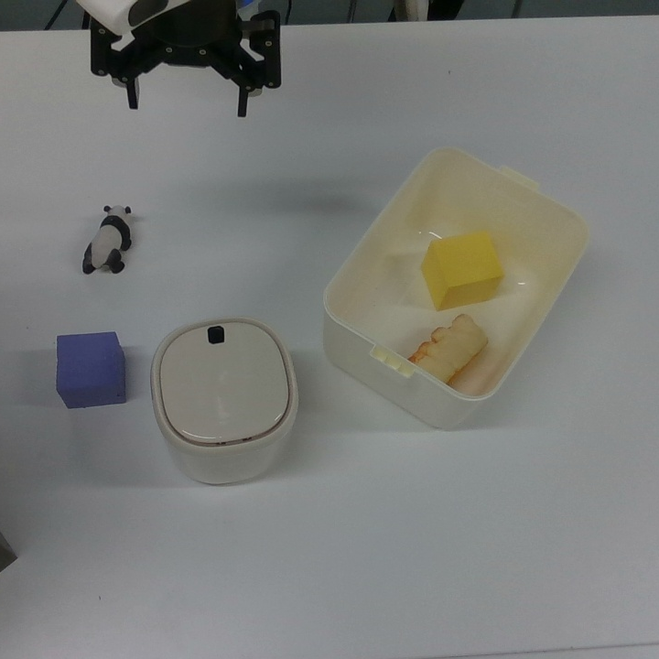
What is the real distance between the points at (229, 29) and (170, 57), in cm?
5.0
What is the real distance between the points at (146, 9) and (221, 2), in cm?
6.8
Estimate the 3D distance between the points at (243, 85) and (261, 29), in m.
0.057
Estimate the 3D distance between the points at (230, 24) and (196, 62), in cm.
5.6
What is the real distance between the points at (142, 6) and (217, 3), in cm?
6.7
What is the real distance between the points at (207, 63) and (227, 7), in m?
0.066
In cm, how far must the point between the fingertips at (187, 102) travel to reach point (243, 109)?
5.1
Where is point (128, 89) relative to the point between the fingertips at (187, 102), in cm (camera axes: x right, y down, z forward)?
-4.5, -0.3, -3.1
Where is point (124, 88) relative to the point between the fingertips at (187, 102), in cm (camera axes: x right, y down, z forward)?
-4.9, -0.5, -2.6
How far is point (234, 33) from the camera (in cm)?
60.5
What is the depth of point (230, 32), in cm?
60.2
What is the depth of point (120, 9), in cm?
49.3
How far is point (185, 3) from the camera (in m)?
0.540
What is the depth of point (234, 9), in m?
0.582
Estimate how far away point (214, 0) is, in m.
0.546
